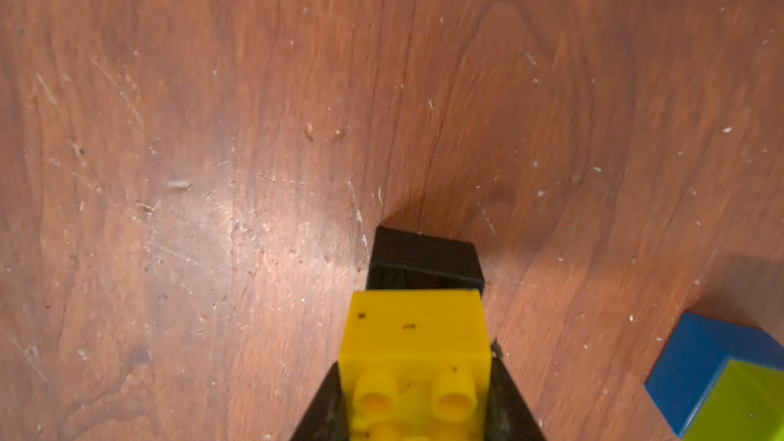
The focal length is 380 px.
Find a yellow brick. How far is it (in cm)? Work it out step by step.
Position in the image: (414, 358)
Opposite edges: (341, 381), (489, 380)
Size in the image = √((489 − 341)² + (381 − 380)²) = 148 px
Actual size ≈ 3.2 cm
Distance = focal length × actual size / size in the image = 380 × 3.2 / 148 = 8.2 cm
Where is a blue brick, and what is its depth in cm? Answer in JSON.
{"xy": [705, 341], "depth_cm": 11.7}
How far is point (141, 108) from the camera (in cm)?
10.3
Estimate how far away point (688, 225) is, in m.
0.117
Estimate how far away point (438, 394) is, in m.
0.078
